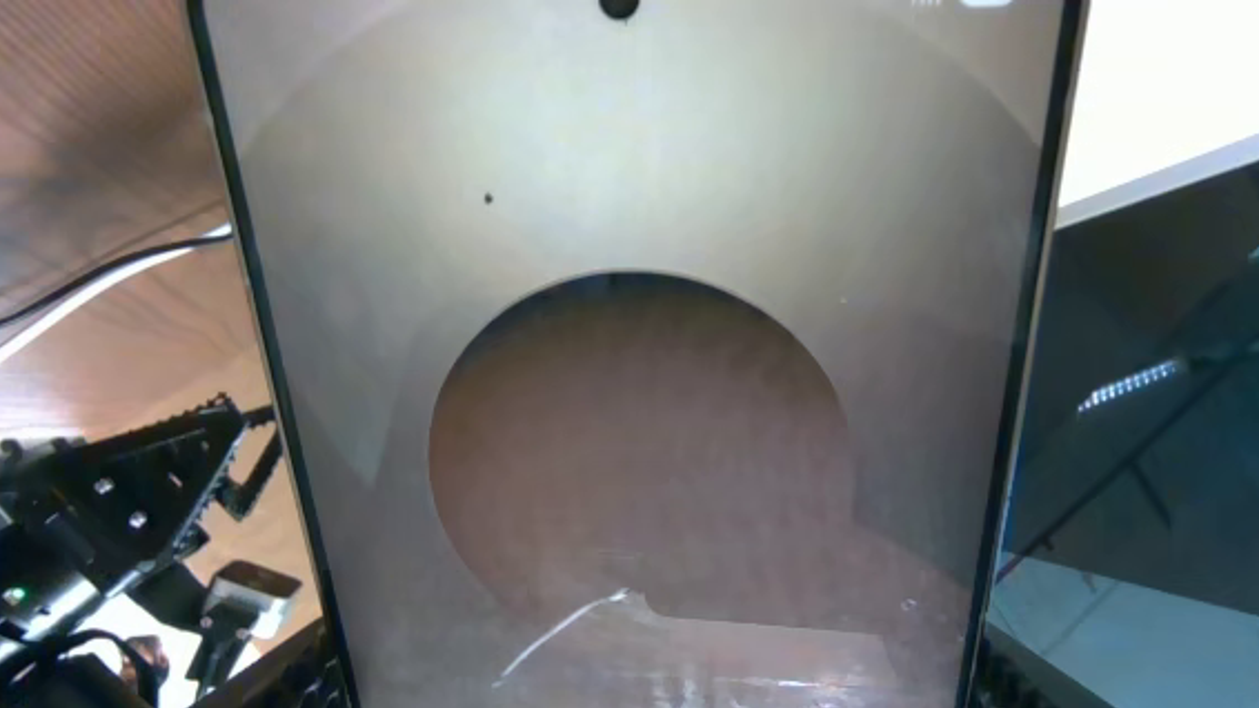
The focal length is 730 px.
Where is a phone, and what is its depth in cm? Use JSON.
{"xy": [641, 230], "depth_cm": 7.2}
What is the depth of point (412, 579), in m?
0.086
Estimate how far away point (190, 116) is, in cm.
42.5
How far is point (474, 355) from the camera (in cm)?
7.7
